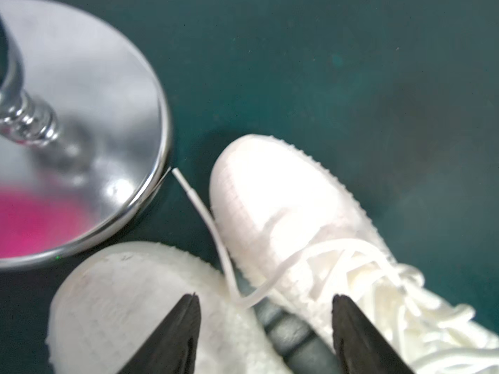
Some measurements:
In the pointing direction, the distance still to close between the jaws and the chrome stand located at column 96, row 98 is 0.077 m.
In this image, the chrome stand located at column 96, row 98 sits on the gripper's left.
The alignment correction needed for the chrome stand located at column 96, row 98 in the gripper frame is 0.097 m left and 0.064 m up.
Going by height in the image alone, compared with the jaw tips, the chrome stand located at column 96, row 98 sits higher.
